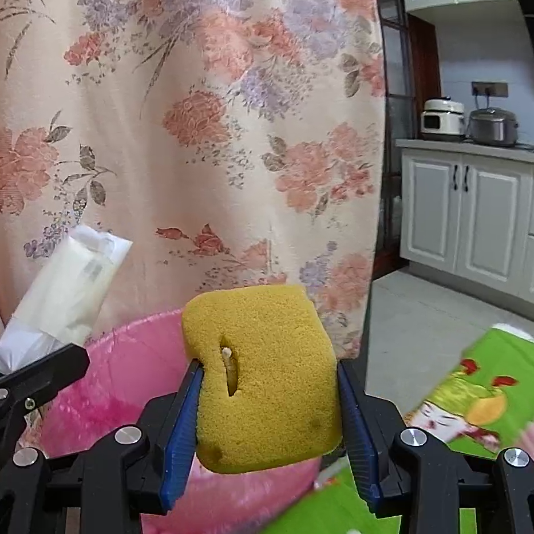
Input: What's the minimum gripper opening that fits around the yellow sponge seen at (282, 415), in cm? Round it.
Output: approximately 4 centimetres
Input: Give me the depth of the pink bin seen at (139, 363). I need it in cm. Round it.
Output: approximately 36 centimetres
Input: Estimate the distance between the camera and the yellow sponge seen at (282, 415). I need it in cm. Round it.
Output: approximately 10 centimetres
